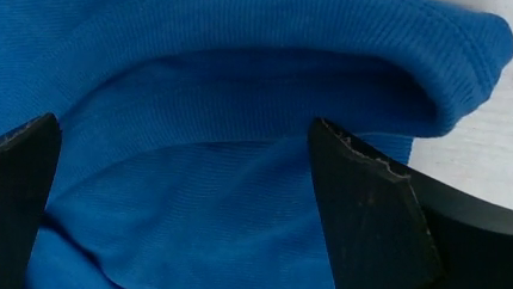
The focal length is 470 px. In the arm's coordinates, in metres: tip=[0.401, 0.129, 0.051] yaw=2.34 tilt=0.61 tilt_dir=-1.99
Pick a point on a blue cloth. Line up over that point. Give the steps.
Blue cloth: at (184, 79)
Spot straight below the gripper: (202, 101)
Gap right in the picture ≈ -0.008 m
Gap up in the picture ≈ 0.006 m
Picture right, in the arm's axes = (cos(yaw), sin(yaw)) = (cos(2.34), sin(2.34)) = (-0.696, 0.718)
Picture up, in the arm's axes = (-sin(yaw), cos(yaw)) = (-0.718, -0.696)
Move = gap right × picture right + gap up × picture up = -0.008 × (-0.696, 0.718) + 0.006 × (-0.718, -0.696) = (0.001, -0.010) m
New position = tip + move = (0.401, 0.129) + (0.001, -0.010) = (0.402, 0.119) m
Distance to move = √(0.001² + (-0.010)²) = 0.010 m
Lined up before moving (within 0.02 m)? 0.010 < 0.02, so yes
